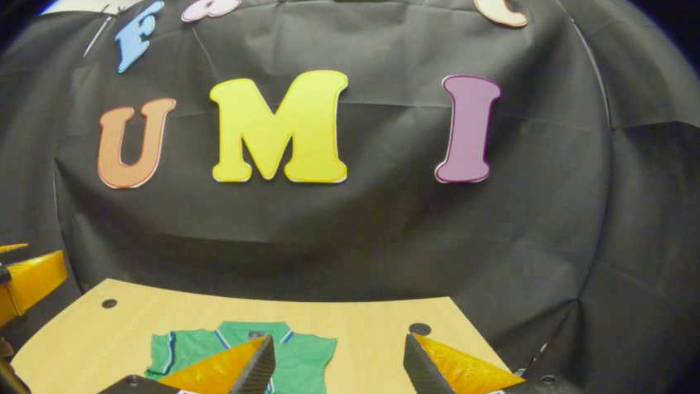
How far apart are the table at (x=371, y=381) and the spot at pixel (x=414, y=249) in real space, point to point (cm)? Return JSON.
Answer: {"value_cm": 39.5}
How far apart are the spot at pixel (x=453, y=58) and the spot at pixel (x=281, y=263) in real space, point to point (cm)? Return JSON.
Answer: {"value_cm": 78.2}
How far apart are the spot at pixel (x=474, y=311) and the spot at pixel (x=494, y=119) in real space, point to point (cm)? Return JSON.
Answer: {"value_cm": 60.4}
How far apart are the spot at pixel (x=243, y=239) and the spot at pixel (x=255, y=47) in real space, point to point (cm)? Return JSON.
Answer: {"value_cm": 58.7}
